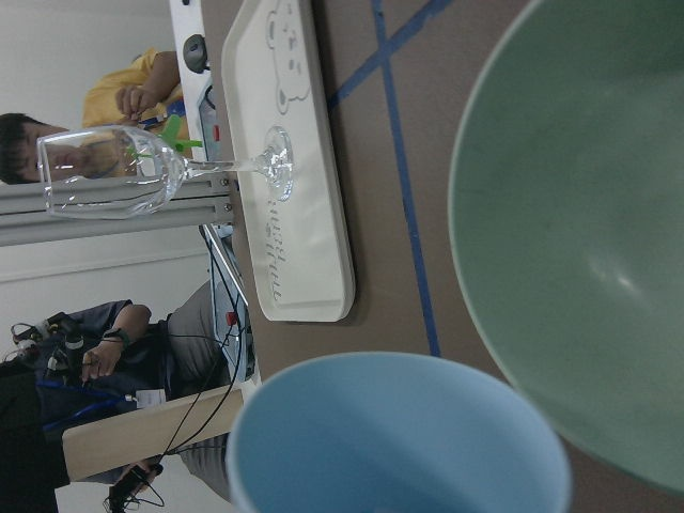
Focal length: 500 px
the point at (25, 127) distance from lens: 142.1 centimetres
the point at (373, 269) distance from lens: 34.7 centimetres
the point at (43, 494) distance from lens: 103.6 centimetres
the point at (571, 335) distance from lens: 16.9 centimetres
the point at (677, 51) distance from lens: 14.4 centimetres
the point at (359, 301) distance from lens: 37.3 centimetres
